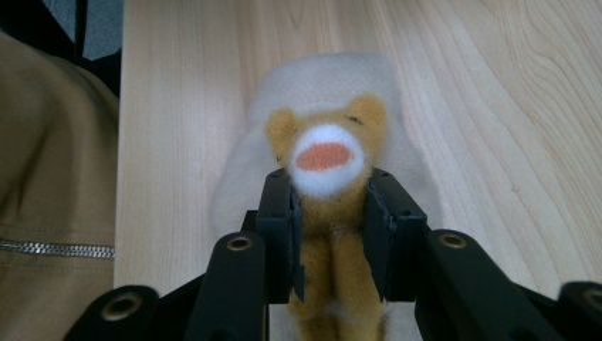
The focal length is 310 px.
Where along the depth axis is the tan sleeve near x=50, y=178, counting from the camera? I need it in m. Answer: 0.194 metres
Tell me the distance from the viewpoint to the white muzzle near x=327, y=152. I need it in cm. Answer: 7.9 centimetres
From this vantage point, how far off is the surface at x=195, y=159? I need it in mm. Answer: 190 millimetres
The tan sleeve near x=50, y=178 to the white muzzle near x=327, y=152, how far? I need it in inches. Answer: 7.9 inches
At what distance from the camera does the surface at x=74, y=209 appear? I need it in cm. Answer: 19.0 centimetres
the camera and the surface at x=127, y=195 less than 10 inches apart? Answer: Yes
